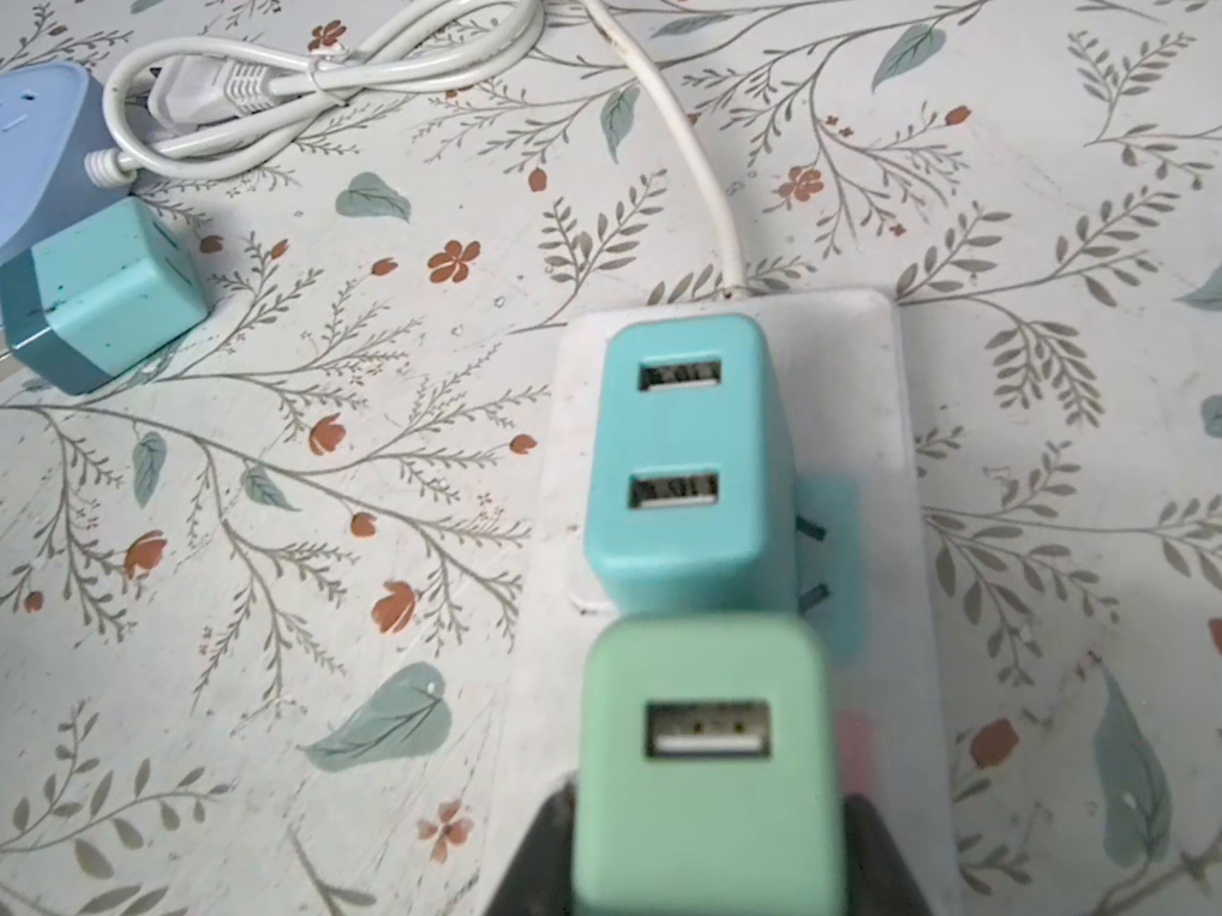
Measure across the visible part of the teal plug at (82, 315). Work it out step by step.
Actual span ~ 4.5 cm
Edge pixels: (37, 242), (120, 374)
Apparent span = sqrt((120 - 37)**2 + (374 - 242)**2) = 156 px
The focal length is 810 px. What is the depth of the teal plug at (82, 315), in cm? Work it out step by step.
Distance = focal length * actual span / apparent span = 810 * 4.5 / 156 = 23.4 cm
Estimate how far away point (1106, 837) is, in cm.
14.6
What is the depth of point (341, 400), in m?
0.228
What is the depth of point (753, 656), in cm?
8.6
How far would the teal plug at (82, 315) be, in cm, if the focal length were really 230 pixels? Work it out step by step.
Distance = focal length * actual span / apparent span = 230 * 4.5 / 156 = 6.6 cm
